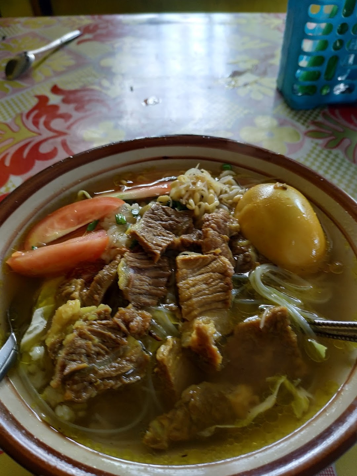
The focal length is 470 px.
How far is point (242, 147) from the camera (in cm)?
27.5
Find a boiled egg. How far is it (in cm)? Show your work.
Position in the image: (282, 226)
Opposite edges: (247, 190), (320, 265)
Apparent size = sqrt((320 - 247)^2 + (265 - 190)^2) = 105 px
Real size ≈ 5.5 cm
Distance = focal length * real size / apparent size = 470 * 5.5 / 105 = 24.6 cm
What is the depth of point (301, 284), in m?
0.247
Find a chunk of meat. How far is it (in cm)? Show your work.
Position in the image: (200, 413)
Opposite edges: (143, 439), (252, 390)
Apparent size = sqrt((252 - 143)^2 + (439 - 390)^2) = 120 px
Real size ≈ 5.1 cm
Distance = focal length * real size / apparent size = 470 * 5.1 / 120 = 20.0 cm
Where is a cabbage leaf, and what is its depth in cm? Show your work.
Position in the image: (269, 403)
Opposite edges: (200, 434), (303, 389)
Apparent size = sqrt((303 - 200)^2 + (434 - 389)^2) = 112 px
Real size ≈ 4.9 cm
Distance = focal length * real size / apparent size = 470 * 4.9 / 112 = 20.6 cm
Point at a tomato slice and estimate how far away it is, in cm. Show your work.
Position in the image: (59, 256)
Opposite edges: (12, 268), (108, 241)
Apparent size = sqrt((108 - 12)^2 + (268 - 241)^2) = 100 px
Real size ≈ 5.1 cm
Distance = focal length * real size / apparent size = 470 * 5.1 / 100 = 24.0 cm
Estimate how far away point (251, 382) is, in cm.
21.2
